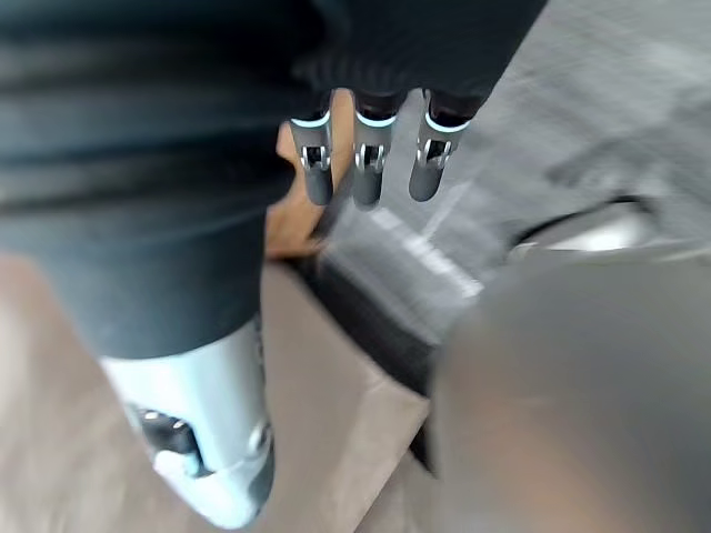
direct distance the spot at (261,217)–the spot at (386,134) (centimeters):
10.2
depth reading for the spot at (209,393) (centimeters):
7.8
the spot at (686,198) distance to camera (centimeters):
50.3
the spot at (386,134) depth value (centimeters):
15.0
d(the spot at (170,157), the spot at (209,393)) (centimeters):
5.2
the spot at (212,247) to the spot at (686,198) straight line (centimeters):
70.8
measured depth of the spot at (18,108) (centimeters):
4.1
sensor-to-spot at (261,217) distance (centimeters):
6.9
